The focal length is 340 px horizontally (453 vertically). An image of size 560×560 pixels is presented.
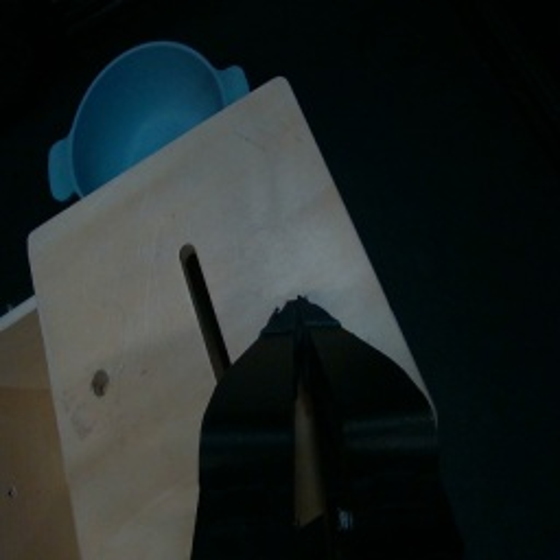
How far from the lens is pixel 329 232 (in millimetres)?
155

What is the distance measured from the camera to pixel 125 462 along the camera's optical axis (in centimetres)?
14.2

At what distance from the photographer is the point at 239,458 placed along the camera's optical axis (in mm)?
71

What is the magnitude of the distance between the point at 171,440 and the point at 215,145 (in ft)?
0.35

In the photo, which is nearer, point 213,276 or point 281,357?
point 281,357

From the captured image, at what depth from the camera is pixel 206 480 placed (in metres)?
0.07

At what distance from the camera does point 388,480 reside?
0.07 meters

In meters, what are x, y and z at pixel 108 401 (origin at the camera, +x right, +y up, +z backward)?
(-0.076, -0.040, -0.149)

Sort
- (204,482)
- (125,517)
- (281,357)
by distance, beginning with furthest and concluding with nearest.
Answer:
(125,517), (281,357), (204,482)

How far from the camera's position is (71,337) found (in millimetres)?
158

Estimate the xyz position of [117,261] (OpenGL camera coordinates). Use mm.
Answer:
(-78, 6, -163)

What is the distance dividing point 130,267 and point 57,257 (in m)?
0.04

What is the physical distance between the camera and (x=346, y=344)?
0.10 m

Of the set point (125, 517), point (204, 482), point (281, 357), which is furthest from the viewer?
point (125, 517)

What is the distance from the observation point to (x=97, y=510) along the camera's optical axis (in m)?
0.14

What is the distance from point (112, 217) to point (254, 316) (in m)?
0.08

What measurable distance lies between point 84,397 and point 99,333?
2.2cm

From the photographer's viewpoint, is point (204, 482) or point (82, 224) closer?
point (204, 482)

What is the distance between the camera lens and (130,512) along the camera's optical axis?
13.8cm

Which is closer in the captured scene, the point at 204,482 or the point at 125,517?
the point at 204,482

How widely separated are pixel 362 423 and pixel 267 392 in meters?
0.02

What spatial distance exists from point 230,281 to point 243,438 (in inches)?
3.51

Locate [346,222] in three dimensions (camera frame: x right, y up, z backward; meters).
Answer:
(0.029, 0.019, -0.156)
